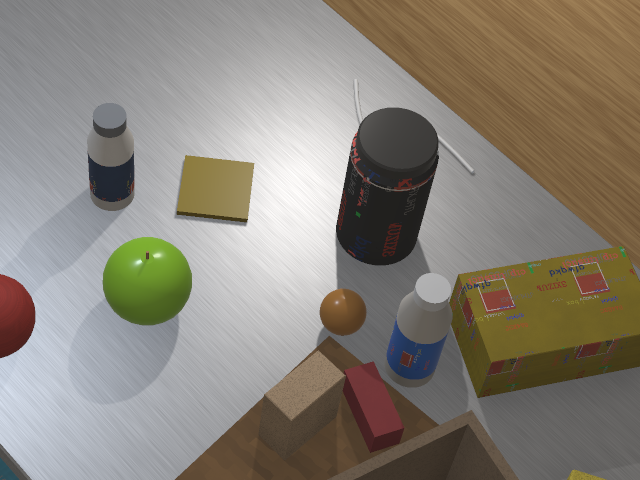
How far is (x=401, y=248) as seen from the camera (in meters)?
1.327

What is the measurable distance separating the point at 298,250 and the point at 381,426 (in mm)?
214

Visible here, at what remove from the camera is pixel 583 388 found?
129.4 cm

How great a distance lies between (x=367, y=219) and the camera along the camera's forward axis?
4.223 ft

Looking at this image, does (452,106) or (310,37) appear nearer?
(310,37)

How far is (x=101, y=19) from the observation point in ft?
4.892

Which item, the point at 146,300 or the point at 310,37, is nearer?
the point at 146,300

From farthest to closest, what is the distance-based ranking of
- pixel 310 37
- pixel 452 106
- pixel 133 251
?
pixel 452 106
pixel 310 37
pixel 133 251

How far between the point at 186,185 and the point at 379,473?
1.300ft

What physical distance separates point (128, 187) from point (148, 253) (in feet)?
0.411

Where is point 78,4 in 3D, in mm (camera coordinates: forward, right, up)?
(1500, -256, 249)

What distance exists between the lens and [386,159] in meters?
1.230

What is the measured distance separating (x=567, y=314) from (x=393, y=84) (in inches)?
13.72

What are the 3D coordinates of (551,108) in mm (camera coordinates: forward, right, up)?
(1548, 253, 144)

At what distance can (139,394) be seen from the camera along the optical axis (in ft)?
4.087

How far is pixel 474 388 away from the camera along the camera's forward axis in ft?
4.201

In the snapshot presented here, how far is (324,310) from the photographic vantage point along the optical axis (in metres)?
1.275
